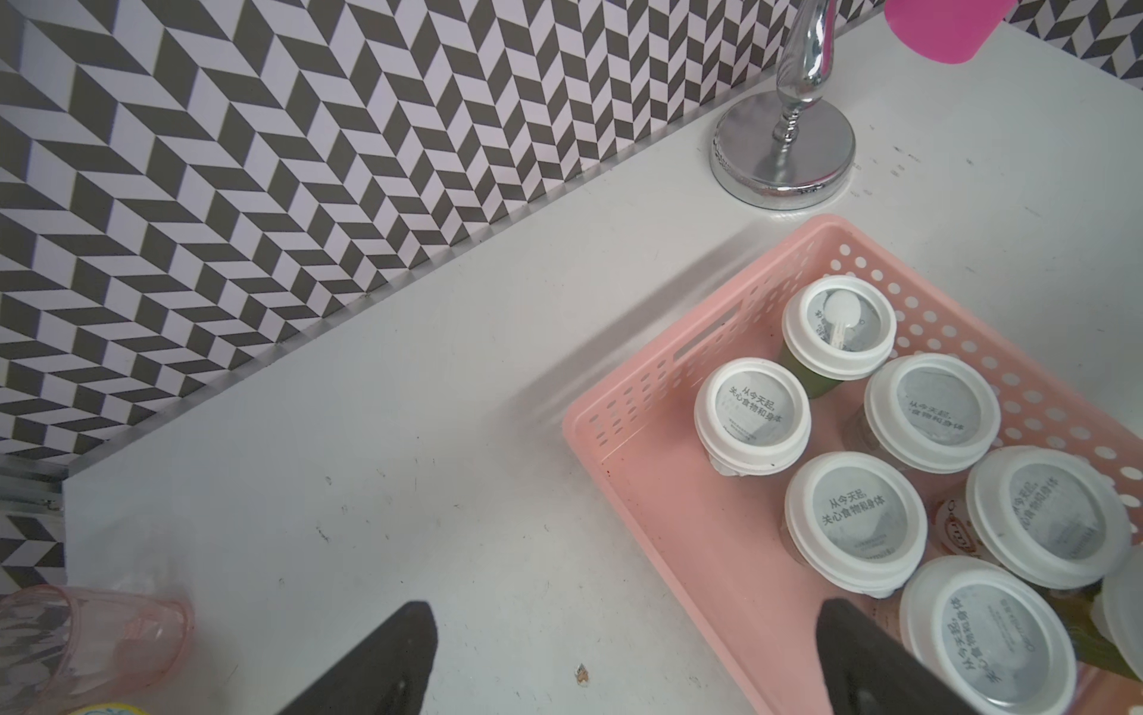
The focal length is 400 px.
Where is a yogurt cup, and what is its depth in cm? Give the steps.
Location: (752, 406)
Edges: (750, 358), (753, 474)
Size in the image = sqrt((753 - 750)^2 + (474 - 358)^2) = 116 px
True size ≈ 7.1 cm
Distance from the camera = focal length * true size / size in the image = 400 * 7.1 / 116 = 24.5 cm
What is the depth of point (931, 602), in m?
0.211
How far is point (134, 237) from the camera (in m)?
0.296
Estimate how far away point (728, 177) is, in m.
0.430
